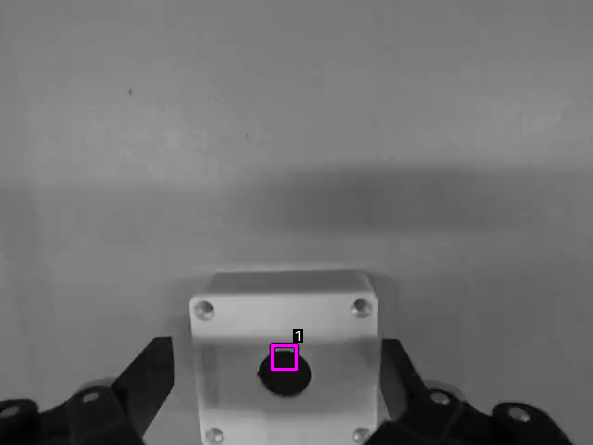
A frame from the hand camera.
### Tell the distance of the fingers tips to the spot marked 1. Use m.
0.006

